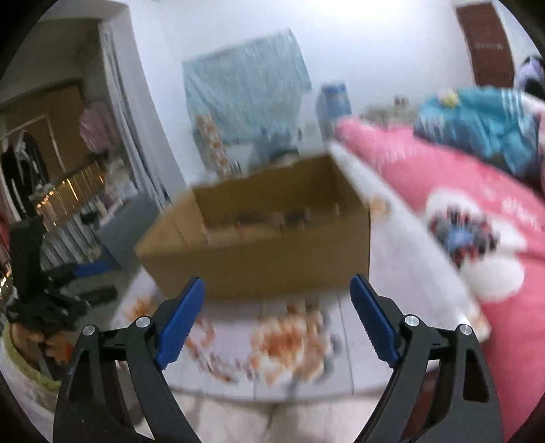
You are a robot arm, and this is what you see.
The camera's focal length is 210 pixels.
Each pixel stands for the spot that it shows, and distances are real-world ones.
The distance separating the spot at pixel column 166, row 194 and the spot at pixel column 282, row 105 is roughly 1502 mm.
The distance from the camera to the spot at pixel column 166, row 194 comes out to 1900 mm.
Between the spot at pixel column 282, row 105 and the spot at pixel column 406, row 204, the object deeper in the scene is the spot at pixel column 282, row 105.
From the lens, the spot at pixel column 252, row 225 is about 429 mm away.
From the lens, the spot at pixel column 251, row 265 is about 221 mm away.
The camera depth at the spot at pixel column 152, row 152 is 1606 mm.
The spot at pixel column 413, row 250 and the spot at pixel column 152, row 152 sit about 2048 mm from each other.
